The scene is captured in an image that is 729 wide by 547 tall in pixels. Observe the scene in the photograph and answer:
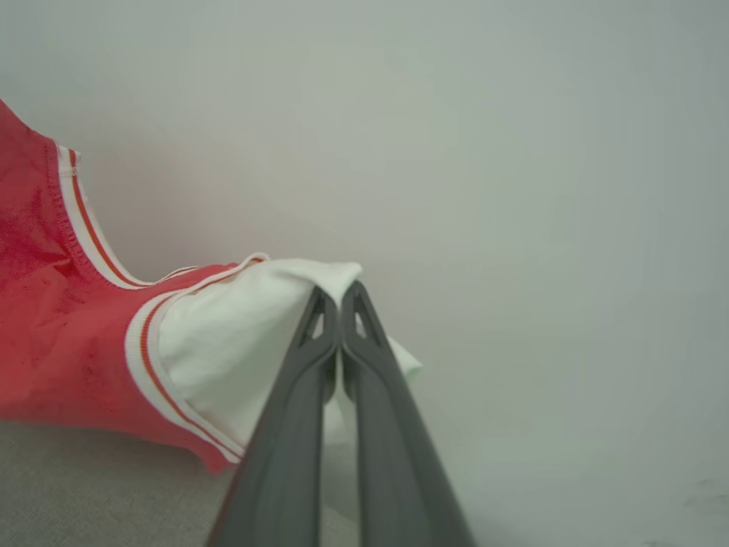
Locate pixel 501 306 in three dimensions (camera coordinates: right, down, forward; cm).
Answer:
(11.0, 2.7, 31.0)

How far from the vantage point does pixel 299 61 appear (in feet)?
0.82

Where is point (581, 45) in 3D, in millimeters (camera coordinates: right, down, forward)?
(126, -132, 218)

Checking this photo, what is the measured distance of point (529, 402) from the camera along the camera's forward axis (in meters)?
0.35

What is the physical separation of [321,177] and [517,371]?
0.24 m

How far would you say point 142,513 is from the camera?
0.23 m

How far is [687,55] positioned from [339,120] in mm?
207

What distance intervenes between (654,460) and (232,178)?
0.46m

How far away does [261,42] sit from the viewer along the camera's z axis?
0.817ft

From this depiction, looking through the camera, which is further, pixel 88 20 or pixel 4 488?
pixel 88 20

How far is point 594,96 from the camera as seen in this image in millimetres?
229

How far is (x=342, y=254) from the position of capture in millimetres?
317

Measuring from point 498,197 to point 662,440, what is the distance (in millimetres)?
275

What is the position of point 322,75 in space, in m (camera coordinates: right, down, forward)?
(-0.029, -0.137, 0.252)

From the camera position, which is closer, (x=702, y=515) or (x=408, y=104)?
(x=408, y=104)

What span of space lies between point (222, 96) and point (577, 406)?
0.40 metres

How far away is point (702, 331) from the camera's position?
28.4 centimetres

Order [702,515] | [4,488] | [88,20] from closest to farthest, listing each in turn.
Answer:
[4,488] < [88,20] < [702,515]

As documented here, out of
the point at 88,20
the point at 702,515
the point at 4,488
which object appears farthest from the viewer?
the point at 702,515

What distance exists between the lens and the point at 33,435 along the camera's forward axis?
0.770 ft

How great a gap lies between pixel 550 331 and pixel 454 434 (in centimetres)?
15.7

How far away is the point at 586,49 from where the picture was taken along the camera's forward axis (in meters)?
0.22

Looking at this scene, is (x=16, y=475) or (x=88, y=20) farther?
(x=88, y=20)
